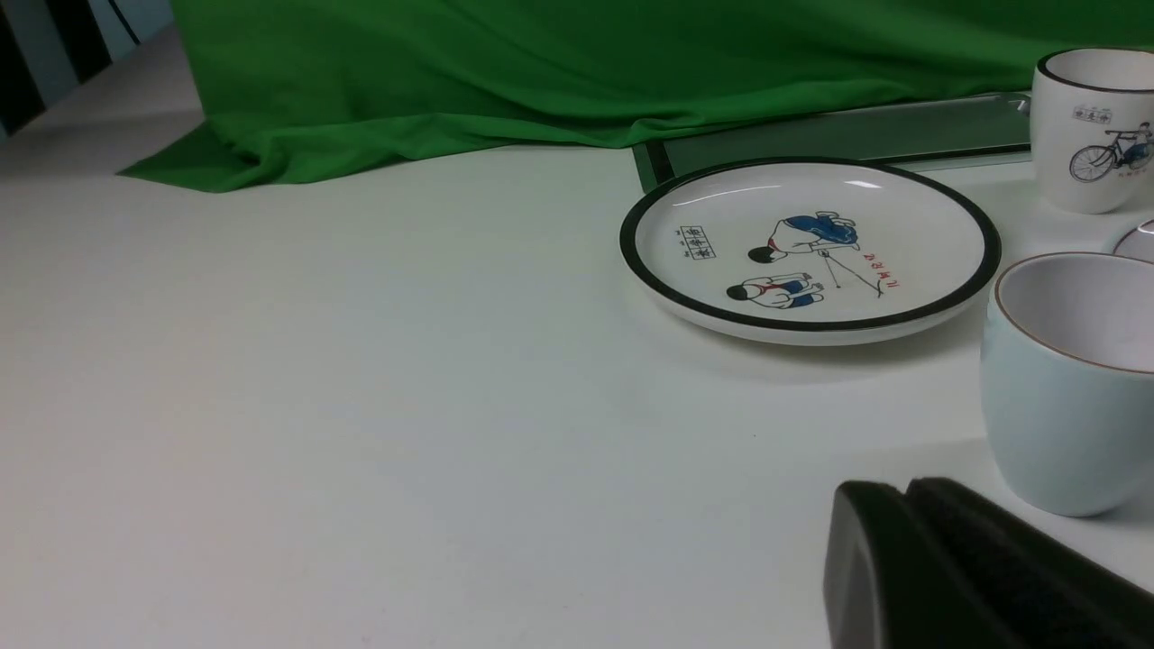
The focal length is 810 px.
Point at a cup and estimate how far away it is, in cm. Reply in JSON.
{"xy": [1064, 379], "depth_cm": 25.0}
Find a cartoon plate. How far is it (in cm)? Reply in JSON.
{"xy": [812, 249], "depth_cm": 44.3}
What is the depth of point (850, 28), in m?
0.592
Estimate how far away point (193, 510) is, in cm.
32.8
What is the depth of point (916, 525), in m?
0.101
